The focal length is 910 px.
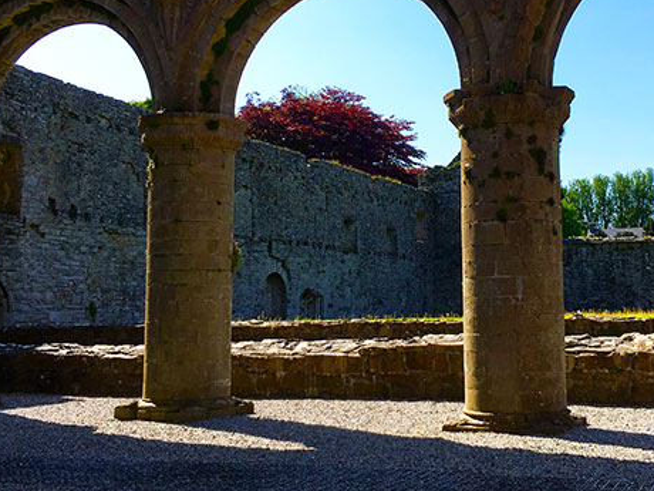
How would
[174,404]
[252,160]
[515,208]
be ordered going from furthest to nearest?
[252,160], [174,404], [515,208]

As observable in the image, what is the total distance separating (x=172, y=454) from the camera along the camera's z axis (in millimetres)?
7580

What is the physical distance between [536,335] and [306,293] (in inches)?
673

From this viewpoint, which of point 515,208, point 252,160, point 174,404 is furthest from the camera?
point 252,160

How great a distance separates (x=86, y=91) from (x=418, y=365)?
35.7 ft

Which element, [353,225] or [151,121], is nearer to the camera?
[151,121]

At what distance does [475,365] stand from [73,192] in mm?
12006

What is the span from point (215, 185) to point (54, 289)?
28.9 ft

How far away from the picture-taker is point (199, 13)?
9878mm

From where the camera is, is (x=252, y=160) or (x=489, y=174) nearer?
(x=489, y=174)

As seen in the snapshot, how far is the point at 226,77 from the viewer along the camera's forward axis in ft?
32.9

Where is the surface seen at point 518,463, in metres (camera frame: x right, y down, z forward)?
(1.37, 1.55, 6.54)

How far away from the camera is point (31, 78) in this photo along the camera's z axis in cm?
1725

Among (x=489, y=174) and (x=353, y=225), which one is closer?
(x=489, y=174)

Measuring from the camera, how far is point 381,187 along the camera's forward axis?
28.6 m

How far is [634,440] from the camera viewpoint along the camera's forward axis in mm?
7416

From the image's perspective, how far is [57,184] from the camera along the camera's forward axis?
702 inches

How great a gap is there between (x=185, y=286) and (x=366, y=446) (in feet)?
9.99

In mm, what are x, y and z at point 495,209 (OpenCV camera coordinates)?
(1524, -320, 8166)

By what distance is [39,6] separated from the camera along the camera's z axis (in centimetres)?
1110

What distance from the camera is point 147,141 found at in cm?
993

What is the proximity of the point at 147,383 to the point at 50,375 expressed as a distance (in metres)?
3.45

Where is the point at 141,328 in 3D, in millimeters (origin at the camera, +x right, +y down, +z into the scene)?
(-2961, 1307, 15033)
